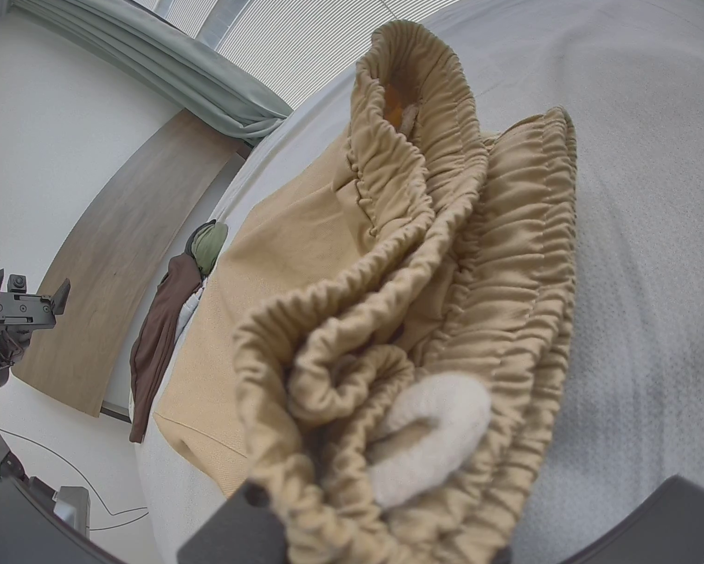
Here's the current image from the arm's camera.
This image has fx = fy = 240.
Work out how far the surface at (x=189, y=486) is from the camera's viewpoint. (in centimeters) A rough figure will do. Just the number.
14

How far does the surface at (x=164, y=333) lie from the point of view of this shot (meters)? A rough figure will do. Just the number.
0.37

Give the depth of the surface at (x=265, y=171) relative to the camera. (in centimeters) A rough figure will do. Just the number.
52

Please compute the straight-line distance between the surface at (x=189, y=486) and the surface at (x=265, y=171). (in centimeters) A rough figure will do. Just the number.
59

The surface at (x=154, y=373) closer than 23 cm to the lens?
no

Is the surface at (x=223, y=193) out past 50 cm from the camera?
yes

